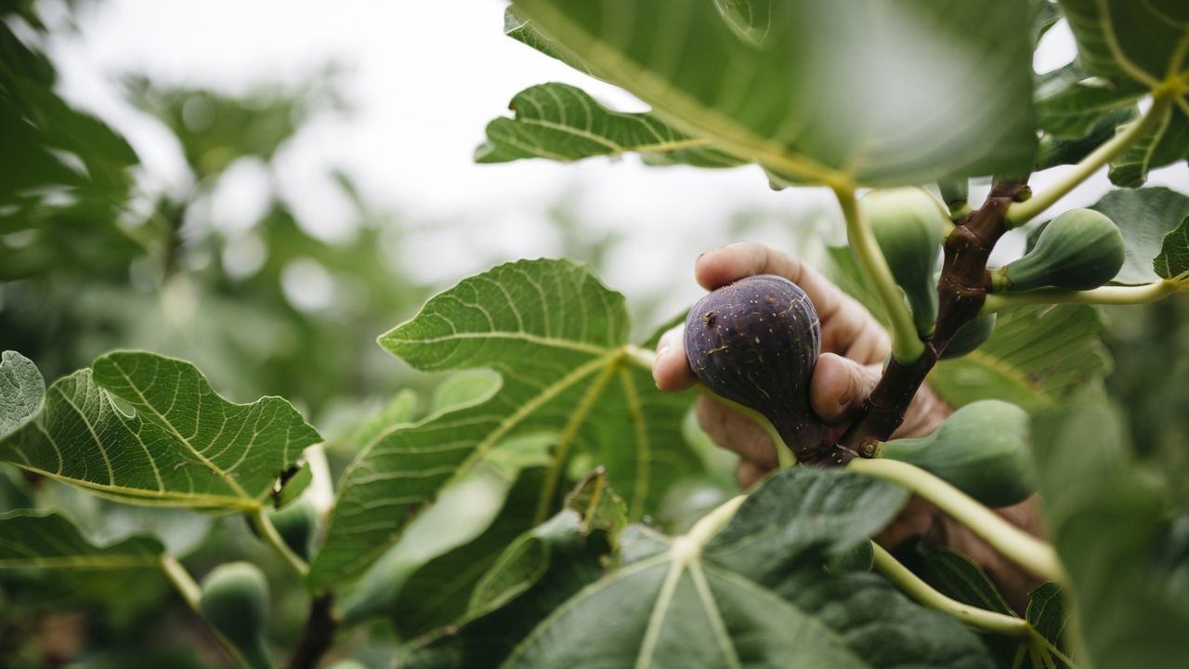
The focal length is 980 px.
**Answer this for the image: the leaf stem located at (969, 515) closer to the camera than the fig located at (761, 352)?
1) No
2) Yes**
2)

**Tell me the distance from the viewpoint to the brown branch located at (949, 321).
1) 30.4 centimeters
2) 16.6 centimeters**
1)

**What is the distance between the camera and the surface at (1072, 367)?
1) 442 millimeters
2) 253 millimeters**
1)

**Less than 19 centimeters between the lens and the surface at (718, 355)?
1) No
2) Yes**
1)

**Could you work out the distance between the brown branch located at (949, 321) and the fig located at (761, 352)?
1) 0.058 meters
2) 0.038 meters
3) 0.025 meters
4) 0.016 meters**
1)

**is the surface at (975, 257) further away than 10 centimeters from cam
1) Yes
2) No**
1)

